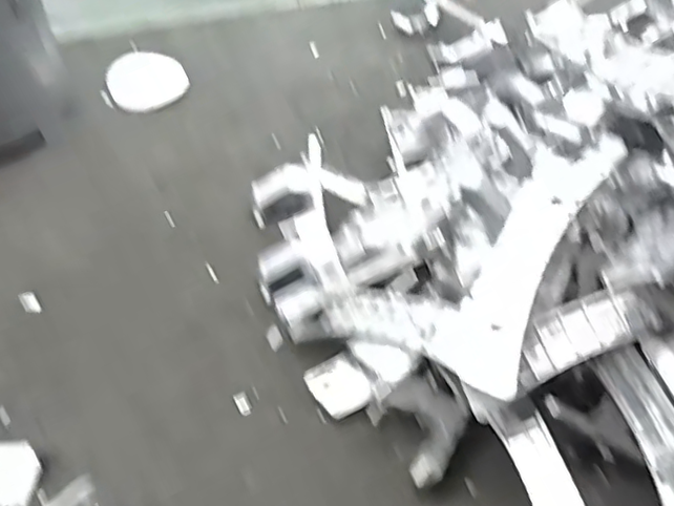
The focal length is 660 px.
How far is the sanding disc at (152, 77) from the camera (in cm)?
62.5
